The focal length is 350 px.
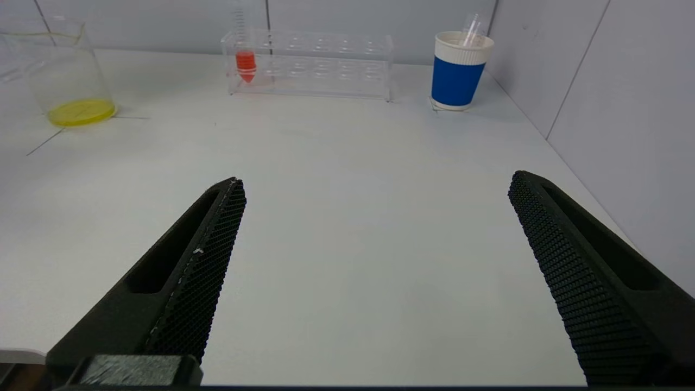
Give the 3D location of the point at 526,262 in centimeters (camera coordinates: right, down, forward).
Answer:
(14.3, 5.1, 28.6)

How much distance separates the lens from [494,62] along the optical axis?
617 millimetres

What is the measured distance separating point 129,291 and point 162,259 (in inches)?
0.47

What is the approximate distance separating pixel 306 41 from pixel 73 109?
388mm

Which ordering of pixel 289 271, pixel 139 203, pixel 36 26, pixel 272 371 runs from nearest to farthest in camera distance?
pixel 272 371, pixel 289 271, pixel 139 203, pixel 36 26

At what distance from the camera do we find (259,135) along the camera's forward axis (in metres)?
0.424

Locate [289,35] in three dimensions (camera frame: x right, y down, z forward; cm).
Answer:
(-11.0, -30.1, 64.1)

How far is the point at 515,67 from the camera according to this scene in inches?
21.43

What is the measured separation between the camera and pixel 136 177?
34.8 centimetres

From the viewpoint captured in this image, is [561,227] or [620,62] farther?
[620,62]

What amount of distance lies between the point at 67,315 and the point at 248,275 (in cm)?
11.7

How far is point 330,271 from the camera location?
0.884ft

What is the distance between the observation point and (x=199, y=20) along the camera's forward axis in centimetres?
62.4

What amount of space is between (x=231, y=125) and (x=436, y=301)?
32.7cm

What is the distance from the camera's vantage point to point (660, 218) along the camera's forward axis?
28.5 centimetres

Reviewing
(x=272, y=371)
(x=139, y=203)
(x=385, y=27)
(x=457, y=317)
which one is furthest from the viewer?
(x=385, y=27)

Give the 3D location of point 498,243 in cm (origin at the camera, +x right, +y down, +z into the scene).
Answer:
(12.6, 3.7, 30.1)

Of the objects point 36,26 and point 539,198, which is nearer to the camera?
point 539,198

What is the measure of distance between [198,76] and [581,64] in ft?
1.748

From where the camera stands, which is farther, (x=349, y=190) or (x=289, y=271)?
(x=349, y=190)

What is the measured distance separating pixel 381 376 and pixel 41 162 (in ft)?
1.302

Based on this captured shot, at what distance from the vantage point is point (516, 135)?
45.6 cm

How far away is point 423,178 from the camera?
36.9cm
